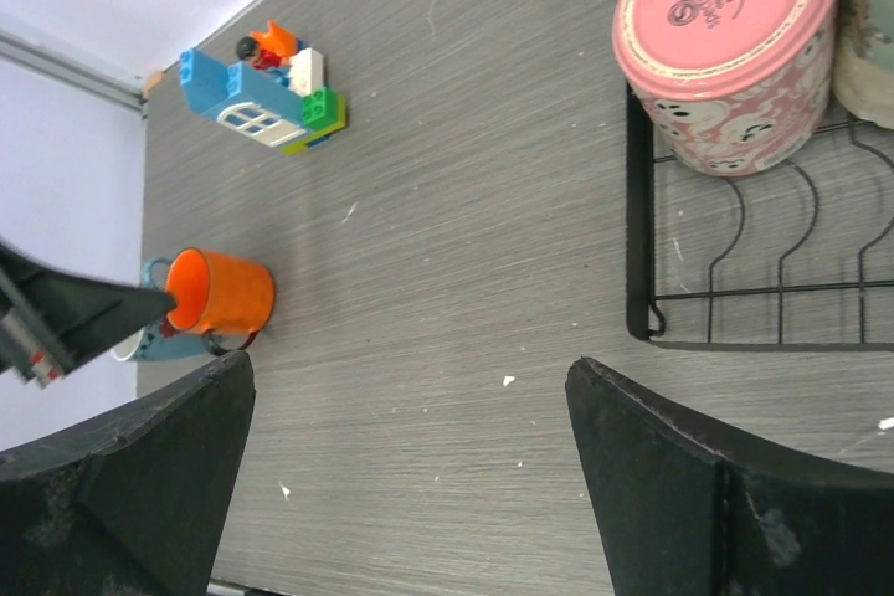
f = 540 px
> To centre the pink ceramic mug at column 723, row 61 in the frame, would a left or right pan of the camera help?
(A) left
(B) right
(B) right
> To line the orange mug at column 219, row 284 up vertically with the pink ceramic mug at column 723, row 61 in the picture, must the orange mug at column 219, row 284 slide to the right?
(A) no
(B) yes
(B) yes
> From the camera's view, does the orange mug at column 219, row 284 add to the count of things on the gripper's left side?
(A) no
(B) yes
(B) yes
